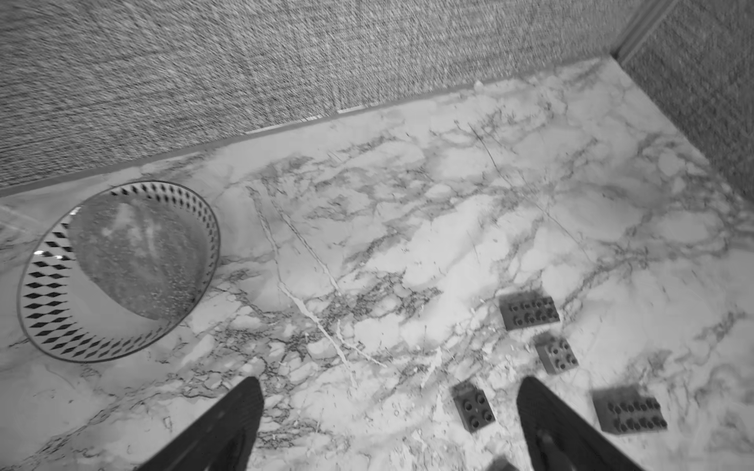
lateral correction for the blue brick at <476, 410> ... right 98 mm
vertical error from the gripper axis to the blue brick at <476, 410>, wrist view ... down 194 mm
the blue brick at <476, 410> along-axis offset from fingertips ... 113 mm
